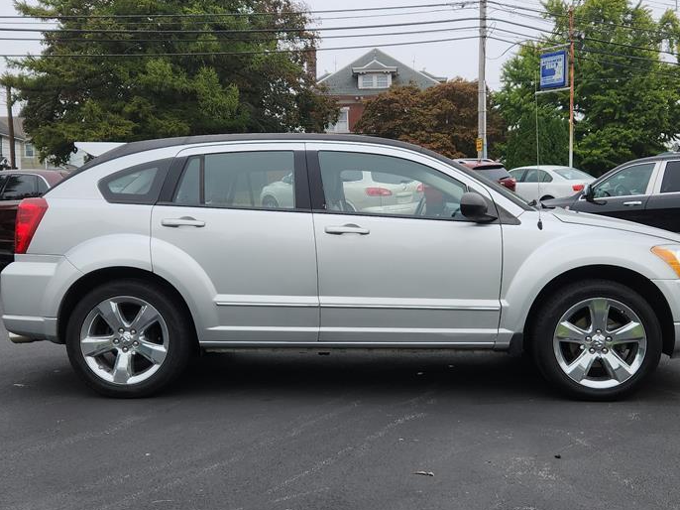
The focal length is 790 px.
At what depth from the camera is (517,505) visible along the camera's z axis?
354 cm

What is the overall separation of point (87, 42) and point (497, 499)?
37.8 metres

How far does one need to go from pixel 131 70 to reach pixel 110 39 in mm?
1759

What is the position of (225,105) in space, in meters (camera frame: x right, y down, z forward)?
(-5.57, -7.26, 38.58)

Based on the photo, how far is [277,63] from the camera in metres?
42.1

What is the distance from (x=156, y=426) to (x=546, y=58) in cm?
3565

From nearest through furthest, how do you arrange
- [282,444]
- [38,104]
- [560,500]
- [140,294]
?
[560,500] → [282,444] → [140,294] → [38,104]

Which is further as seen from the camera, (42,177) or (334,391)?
(42,177)

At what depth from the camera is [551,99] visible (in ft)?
168

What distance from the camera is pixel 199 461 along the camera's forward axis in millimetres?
4215

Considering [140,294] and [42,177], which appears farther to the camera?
[42,177]

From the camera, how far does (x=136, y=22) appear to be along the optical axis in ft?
126

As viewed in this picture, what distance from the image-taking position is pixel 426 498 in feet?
12.0

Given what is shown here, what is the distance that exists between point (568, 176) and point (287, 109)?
2791 centimetres

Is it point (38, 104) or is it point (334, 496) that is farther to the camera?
point (38, 104)

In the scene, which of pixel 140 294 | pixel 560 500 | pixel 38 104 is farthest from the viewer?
pixel 38 104

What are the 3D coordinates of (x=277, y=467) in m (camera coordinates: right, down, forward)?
(-0.33, 1.10, 4.09)

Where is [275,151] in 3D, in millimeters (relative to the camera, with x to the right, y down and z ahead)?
(-450, -719, 5491)

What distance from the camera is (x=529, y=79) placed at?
51734mm

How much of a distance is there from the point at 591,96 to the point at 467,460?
160ft

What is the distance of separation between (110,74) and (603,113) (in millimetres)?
29544

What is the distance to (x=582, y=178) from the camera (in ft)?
69.8

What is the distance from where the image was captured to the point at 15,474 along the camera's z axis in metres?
4.09
